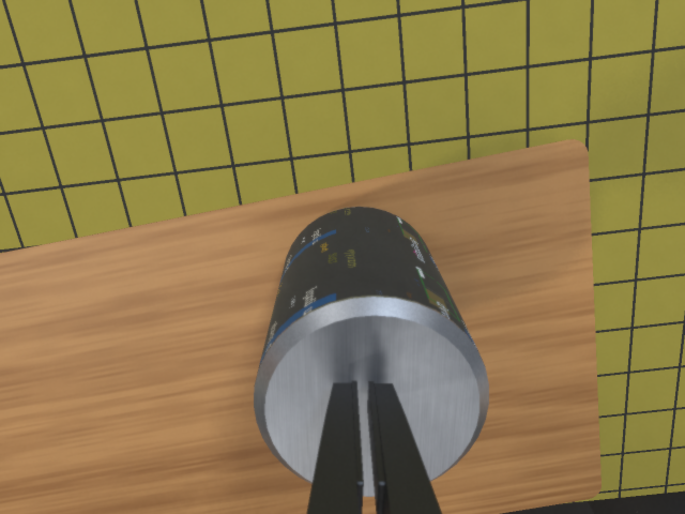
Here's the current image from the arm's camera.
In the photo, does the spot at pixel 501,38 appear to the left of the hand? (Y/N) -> N
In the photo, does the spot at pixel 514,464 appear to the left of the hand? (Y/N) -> N
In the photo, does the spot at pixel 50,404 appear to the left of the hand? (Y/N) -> Y
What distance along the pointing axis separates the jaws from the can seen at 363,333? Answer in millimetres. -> roughly 6 mm
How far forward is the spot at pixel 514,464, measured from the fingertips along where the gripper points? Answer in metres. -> roughly 0.111 m
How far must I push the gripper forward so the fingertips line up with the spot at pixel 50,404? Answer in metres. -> roughly 0.113 m
